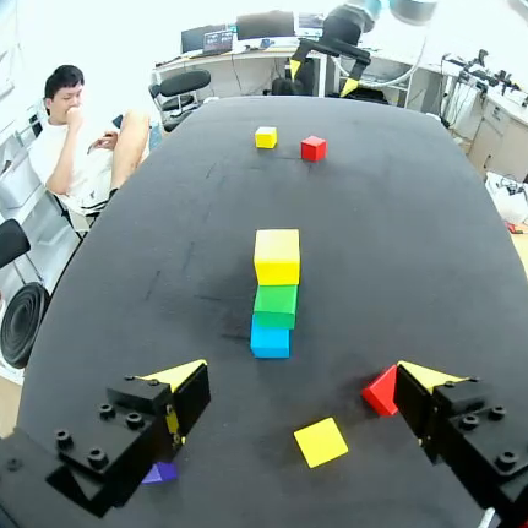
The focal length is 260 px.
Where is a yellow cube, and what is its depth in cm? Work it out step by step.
Location: (277, 248)
Edge pixels: (276, 229), (276, 284)
Span in pixels = 284 - 229 = 55 px
Actual span ≈ 4.0 cm
Depth = focal length · actual span / span in pixels = 260 · 4.0 / 55 = 18.9 cm
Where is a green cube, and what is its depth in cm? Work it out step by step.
Location: (277, 301)
Edge pixels: (254, 307), (295, 307)
Span in pixels = 295 - 254 = 41 px
Actual span ≈ 3.1 cm
Depth = focal length · actual span / span in pixels = 260 · 3.1 / 41 = 19.7 cm
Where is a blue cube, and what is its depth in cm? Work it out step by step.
Location: (268, 339)
Edge pixels: (251, 337), (289, 337)
Span in pixels = 289 - 251 = 38 px
Actual span ≈ 3.1 cm
Depth = focal length · actual span / span in pixels = 260 · 3.1 / 38 = 21.2 cm
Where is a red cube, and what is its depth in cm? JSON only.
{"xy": [311, 146], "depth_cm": 37.7}
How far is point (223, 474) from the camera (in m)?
0.16
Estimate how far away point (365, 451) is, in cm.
17.4
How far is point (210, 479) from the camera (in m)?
0.15
